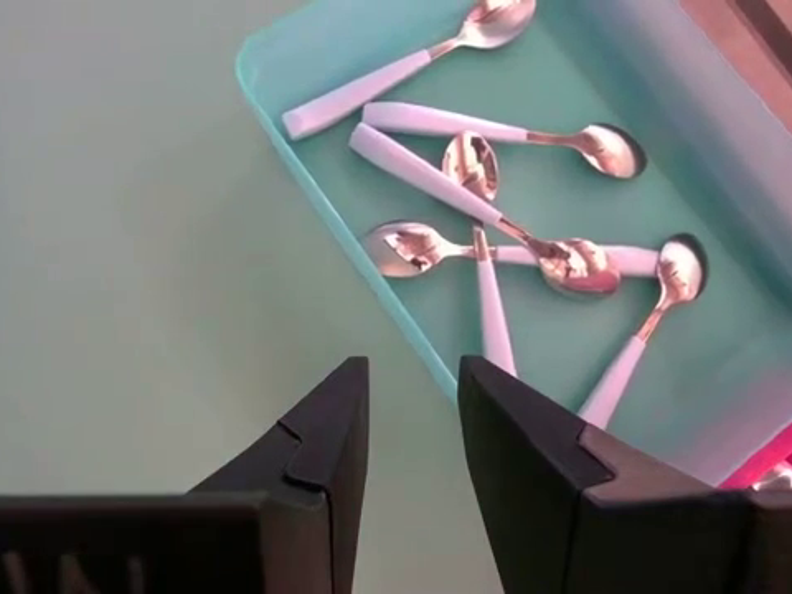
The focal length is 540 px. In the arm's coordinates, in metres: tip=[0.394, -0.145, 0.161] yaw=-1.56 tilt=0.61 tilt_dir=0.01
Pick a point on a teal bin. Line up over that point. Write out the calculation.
Teal bin: at (774, 215)
Spot straight below the gripper: (397, 419)
Offset right in the picture ≈ 0.182 m
Offset up in the picture ≈ 0.095 m
Picture right, in the arm's axes = (cos(yaw), sin(yaw)) = (cos(-1.56), sin(-1.56)) = (0.011, -1.000)
Picture up, in the arm's axes = (-sin(yaw), cos(yaw)) = (1.000, 0.011)
Move = offset right · picture right + offset up · picture up = 0.182 · (0.011, -1.000) + 0.095 · (1.000, 0.011) = (0.097, -0.181) m
New position = tip + move = (0.394, -0.145) + (0.097, -0.181) = (0.491, -0.326) m
Distance to move = √(0.097² + (-0.181)²) = 0.205 m
Lined up before the move (within 0.02 m)? 0.205 ≥ 0.02, so no
